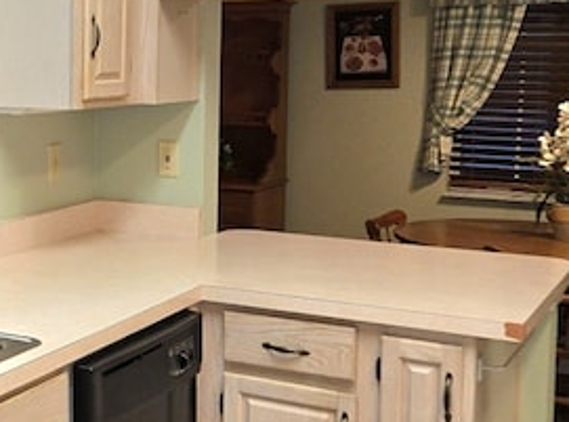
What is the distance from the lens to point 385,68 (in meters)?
5.65

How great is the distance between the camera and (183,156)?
332cm

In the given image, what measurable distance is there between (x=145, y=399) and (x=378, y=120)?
3467 millimetres

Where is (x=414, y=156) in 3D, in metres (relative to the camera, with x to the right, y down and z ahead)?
(0.66, -0.28, 5.66)

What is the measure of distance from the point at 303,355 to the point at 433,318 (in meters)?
0.34

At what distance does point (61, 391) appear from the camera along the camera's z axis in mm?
2177

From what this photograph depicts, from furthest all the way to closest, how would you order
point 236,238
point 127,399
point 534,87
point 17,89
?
1. point 534,87
2. point 236,238
3. point 17,89
4. point 127,399

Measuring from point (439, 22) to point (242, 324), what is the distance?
3144 millimetres

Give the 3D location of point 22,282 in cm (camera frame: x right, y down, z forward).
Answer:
(-65, 18, 266)

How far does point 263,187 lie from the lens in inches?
229

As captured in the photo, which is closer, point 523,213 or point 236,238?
point 236,238

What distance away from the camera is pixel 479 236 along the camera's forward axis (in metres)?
4.50

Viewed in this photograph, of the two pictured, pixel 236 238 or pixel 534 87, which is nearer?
pixel 236 238

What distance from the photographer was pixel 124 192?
3403mm

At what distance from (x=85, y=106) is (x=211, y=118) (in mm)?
600

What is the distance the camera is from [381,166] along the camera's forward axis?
5.74 m

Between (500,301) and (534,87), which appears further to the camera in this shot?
(534,87)

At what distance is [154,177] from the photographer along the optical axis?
3.36m

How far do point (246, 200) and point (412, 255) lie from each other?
2.66 meters

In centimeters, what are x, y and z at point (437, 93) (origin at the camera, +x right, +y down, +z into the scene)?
(76, -59, 553)

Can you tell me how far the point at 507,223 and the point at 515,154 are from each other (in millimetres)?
711

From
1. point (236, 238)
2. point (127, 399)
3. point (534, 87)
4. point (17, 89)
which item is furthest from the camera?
point (534, 87)

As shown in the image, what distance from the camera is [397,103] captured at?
567 cm
